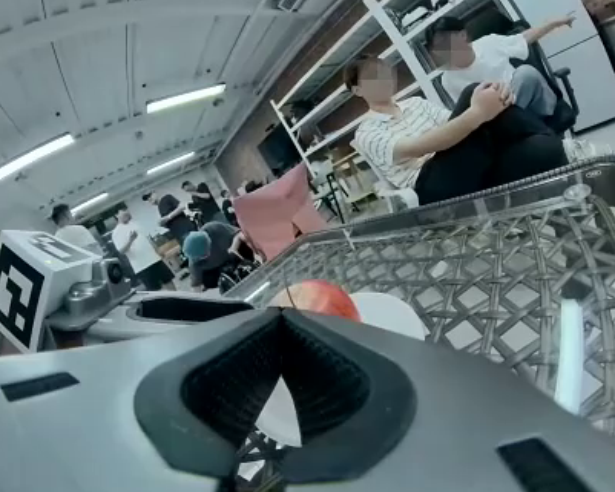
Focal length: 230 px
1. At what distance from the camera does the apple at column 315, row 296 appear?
0.167 meters
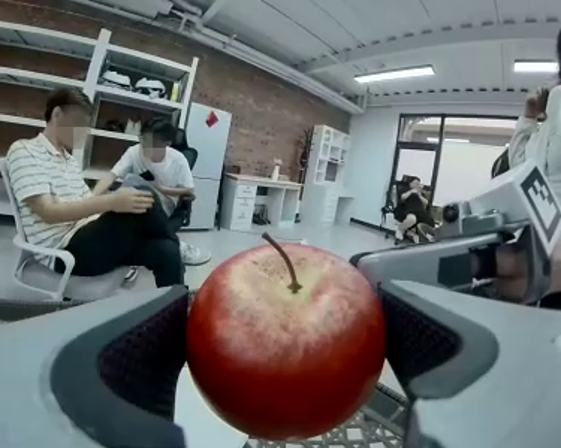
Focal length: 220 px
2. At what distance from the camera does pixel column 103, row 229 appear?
0.782 meters
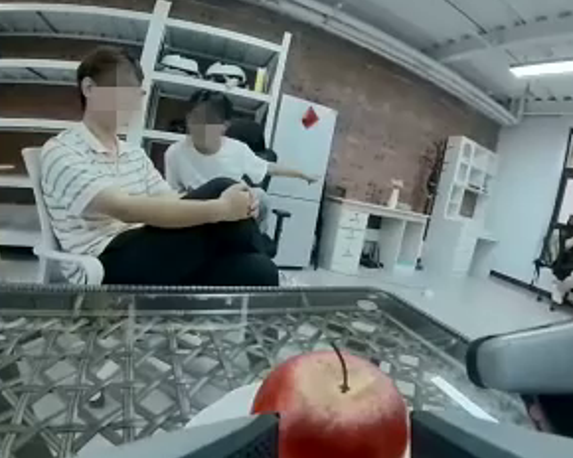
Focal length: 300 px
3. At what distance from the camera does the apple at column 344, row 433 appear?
0.100 meters
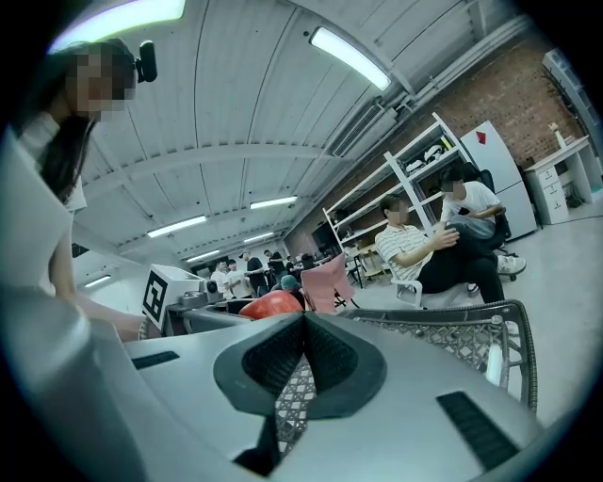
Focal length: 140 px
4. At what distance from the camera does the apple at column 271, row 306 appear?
0.133 meters
